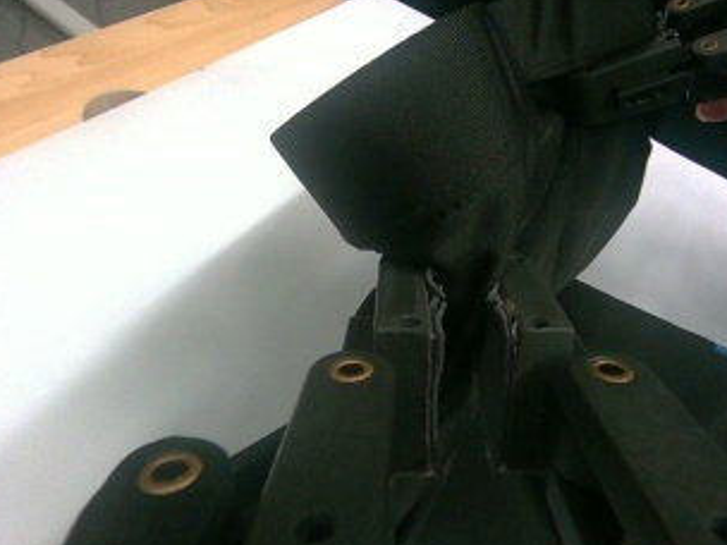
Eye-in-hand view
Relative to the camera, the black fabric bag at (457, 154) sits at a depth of 9 cm.
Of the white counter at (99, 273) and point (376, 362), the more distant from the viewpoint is the white counter at (99, 273).
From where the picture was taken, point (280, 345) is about 23 cm away.
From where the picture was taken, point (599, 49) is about 17 cm away.
